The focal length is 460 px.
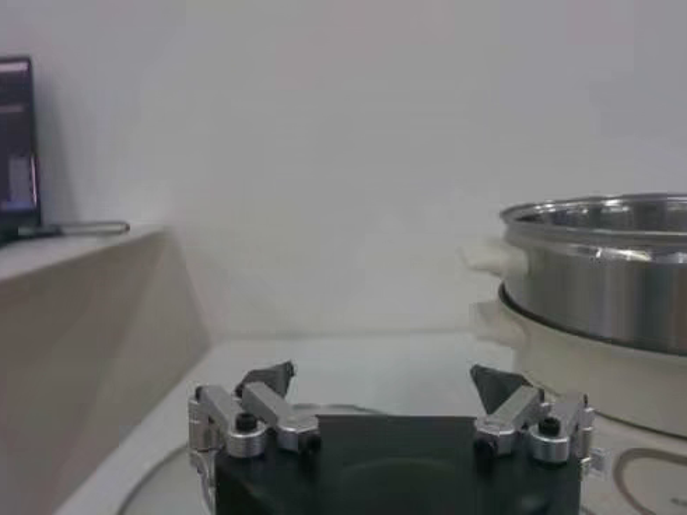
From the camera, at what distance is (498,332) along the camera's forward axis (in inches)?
15.05

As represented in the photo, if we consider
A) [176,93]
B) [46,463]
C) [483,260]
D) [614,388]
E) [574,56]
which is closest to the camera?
[614,388]

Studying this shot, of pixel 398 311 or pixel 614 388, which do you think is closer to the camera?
pixel 614 388

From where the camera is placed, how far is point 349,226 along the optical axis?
73.4 centimetres

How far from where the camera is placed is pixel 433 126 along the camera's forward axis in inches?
27.36

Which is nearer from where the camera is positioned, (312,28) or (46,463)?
(312,28)

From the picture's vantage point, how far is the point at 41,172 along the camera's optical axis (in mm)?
784

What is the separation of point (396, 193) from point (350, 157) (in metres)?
0.091

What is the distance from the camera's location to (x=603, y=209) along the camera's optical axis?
486 millimetres

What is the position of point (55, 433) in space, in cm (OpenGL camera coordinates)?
(-51.4, -31.4, -84.2)

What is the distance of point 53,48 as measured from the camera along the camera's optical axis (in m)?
0.753

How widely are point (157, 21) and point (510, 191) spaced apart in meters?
0.605

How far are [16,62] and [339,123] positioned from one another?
51.1 centimetres

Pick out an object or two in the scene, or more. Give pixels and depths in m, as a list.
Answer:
- steamer [673,280]: 0.269 m

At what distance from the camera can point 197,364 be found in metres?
0.716

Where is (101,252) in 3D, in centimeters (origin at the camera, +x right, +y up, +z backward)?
(-29.9, 0.6, -58.3)

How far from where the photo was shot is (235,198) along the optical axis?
750mm

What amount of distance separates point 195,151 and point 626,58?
2.181 ft
